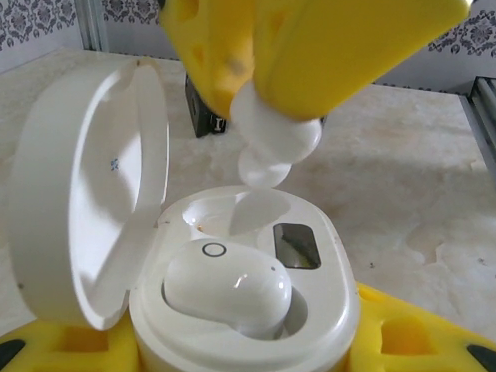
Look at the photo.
Ranked by vertical place in the image, with rank 1 nearest the top edge, which of the lid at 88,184 or the rounded white earbud at 219,280 has the lower-numbered rank?
the lid

If the frame were rotated by one half-turn, where would the lid sit relative to the rounded white earbud at 219,280, right or left?
right

Scanning the image from right to left, is the lid passed before the rounded white earbud at 219,280?
no

